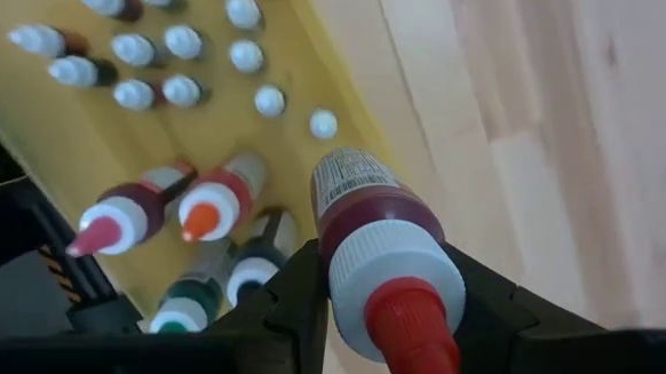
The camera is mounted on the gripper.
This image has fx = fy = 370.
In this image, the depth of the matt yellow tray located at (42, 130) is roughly 271 millimetres.
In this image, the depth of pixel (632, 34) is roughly 263 millimetres.
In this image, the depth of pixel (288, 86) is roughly 267 millimetres.
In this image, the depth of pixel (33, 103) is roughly 267 millimetres.
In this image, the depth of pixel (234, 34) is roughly 258 millimetres.
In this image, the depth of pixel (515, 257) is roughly 307 millimetres.
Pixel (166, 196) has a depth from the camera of 225 millimetres.
